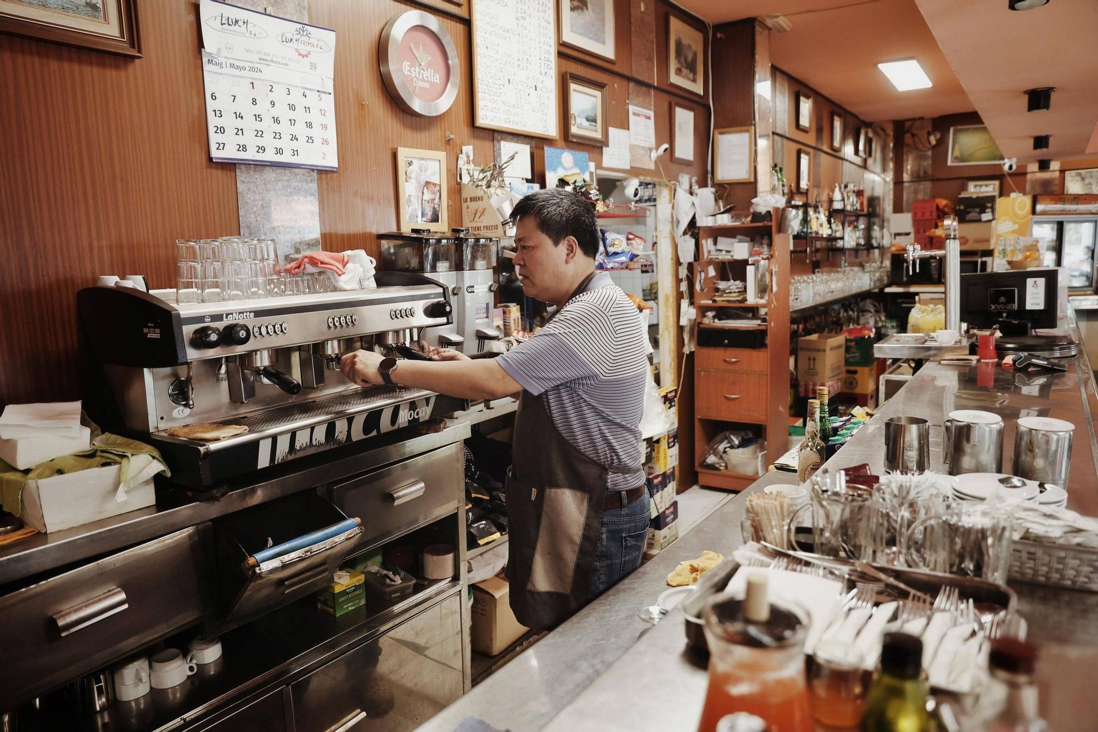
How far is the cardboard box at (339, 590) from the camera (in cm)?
231.8
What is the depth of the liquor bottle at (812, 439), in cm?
216.8
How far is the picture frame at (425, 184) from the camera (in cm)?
298.6
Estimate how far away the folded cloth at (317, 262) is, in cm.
226.4
